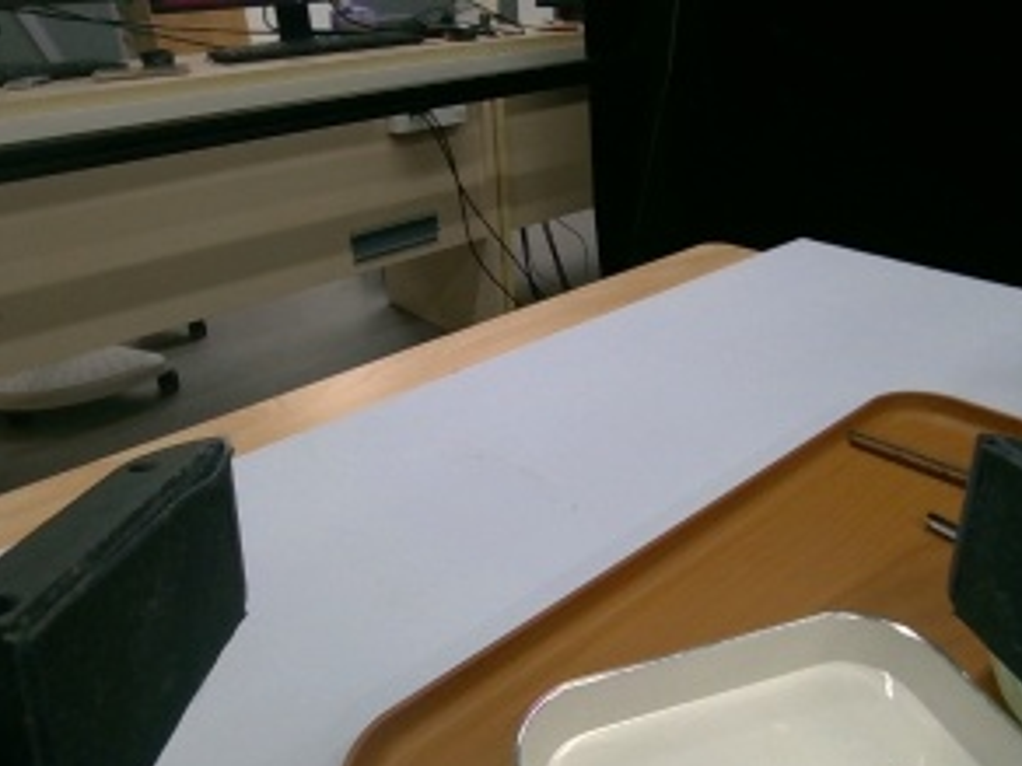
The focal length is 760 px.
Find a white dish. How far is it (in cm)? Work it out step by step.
Location: (806, 729)
Edges: (523, 725), (1013, 725)
Size in pixels = 1013 - 523 = 490 px
Physical size ≈ 15.1 cm
Depth = focal length × physical size / size in pixels = 760 × 15.1 / 490 = 23.4 cm
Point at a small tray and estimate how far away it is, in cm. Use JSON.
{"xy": [813, 543], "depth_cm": 33.7}
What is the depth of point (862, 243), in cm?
120.4
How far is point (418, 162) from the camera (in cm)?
153.3
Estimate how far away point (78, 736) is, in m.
0.061
